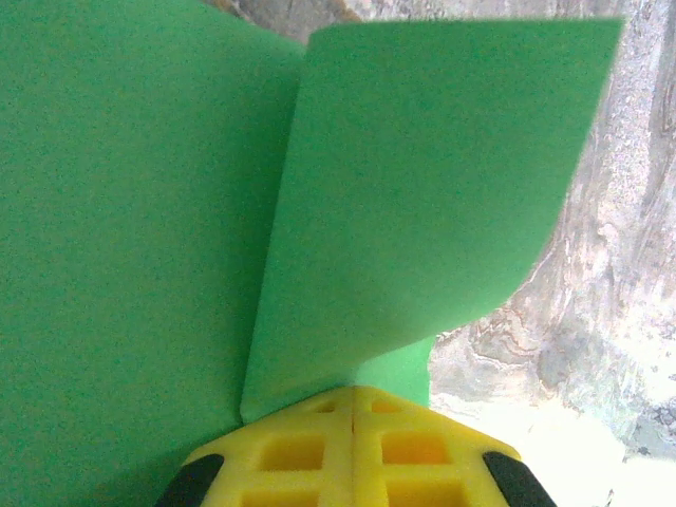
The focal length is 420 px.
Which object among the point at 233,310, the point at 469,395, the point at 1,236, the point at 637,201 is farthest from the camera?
the point at 637,201

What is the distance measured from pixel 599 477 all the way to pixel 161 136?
21.96 inches

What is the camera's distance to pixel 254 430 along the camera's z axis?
7.1cm

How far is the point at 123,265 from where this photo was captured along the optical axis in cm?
5.3

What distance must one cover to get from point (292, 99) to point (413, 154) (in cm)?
2.1

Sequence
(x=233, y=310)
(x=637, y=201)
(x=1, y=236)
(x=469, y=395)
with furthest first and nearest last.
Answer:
(x=637, y=201)
(x=469, y=395)
(x=233, y=310)
(x=1, y=236)

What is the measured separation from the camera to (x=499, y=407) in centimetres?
16.4

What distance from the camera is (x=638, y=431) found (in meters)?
0.591

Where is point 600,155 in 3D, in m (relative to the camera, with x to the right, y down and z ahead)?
(0.100, -0.038, 0.159)

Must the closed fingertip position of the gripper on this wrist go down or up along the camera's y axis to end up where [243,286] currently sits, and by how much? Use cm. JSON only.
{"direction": "up", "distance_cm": 3.0}

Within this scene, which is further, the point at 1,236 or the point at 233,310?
the point at 233,310

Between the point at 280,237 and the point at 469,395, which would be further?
the point at 469,395

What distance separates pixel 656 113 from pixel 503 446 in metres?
0.202

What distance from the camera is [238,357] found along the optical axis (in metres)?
0.070

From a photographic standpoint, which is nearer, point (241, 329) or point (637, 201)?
point (241, 329)

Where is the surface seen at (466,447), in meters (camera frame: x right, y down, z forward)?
(0.019, 0.030, 0.064)

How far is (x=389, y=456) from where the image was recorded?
7.2 cm

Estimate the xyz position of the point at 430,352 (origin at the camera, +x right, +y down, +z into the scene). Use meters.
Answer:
(0.024, 0.027, 0.112)

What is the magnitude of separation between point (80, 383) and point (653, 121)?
24.3 cm

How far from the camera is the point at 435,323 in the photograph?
7.2 centimetres

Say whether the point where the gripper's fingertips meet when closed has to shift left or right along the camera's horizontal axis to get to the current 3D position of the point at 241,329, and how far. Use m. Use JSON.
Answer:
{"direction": "left", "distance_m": 0.018}

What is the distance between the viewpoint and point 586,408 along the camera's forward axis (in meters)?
0.284

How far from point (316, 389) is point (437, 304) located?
32mm

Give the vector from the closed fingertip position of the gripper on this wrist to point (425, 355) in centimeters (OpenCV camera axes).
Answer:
(2.0, -0.8, 1.7)

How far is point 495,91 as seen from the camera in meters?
0.052

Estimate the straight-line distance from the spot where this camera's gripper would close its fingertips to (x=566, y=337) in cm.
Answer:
15.1

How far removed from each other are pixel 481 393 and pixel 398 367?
0.204 ft
